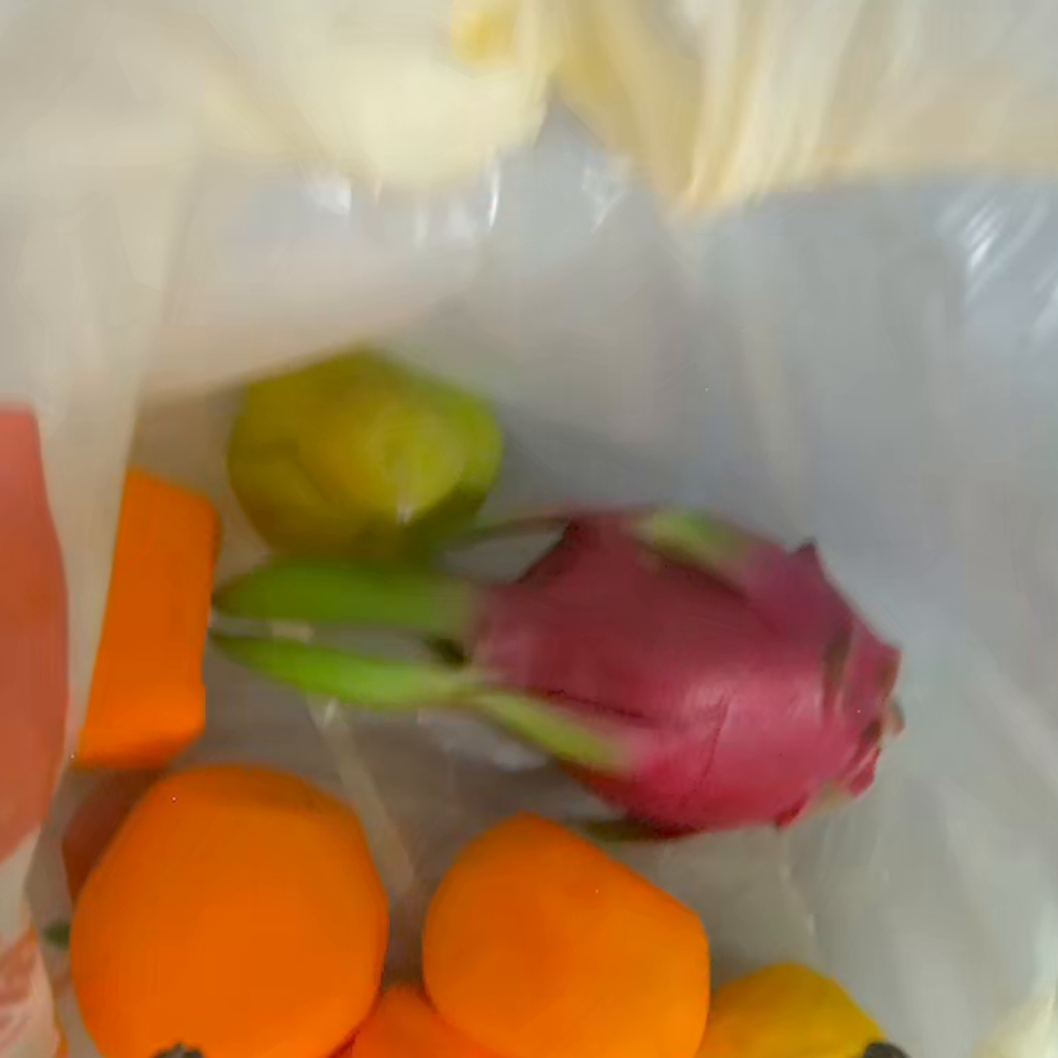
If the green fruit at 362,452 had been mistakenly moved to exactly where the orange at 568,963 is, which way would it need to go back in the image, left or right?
left

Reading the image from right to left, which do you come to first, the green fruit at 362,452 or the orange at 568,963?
the orange

